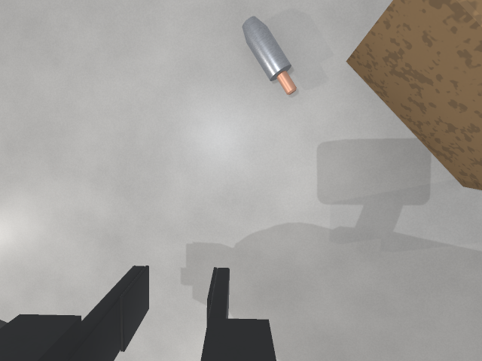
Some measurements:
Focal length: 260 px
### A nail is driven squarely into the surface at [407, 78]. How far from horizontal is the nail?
About 0 deg.

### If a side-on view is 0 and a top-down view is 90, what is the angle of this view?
About 80 deg.

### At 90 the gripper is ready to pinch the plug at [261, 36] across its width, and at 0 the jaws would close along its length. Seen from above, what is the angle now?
About 56 deg.

